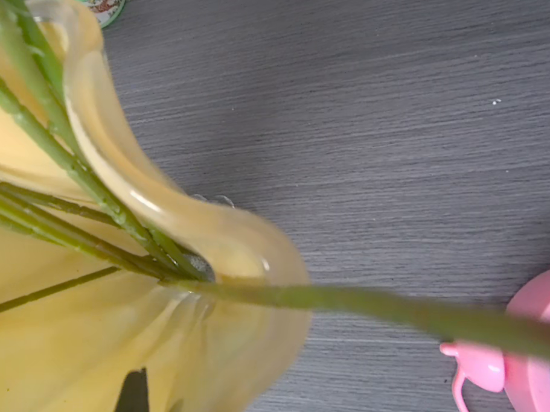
Tell me how far it is between the surface at (459, 216) and the surface at (322, 4).
Answer: 17.1 cm.
Camera-to-surface at (498, 116) range?
Answer: 28.6 cm.
Tell me the distance from the viewpoint to the surface at (182, 406).
Answer: 8.0 cm.
what is distance of the surface at (268, 175) to the camera
Answer: 30.4 cm.
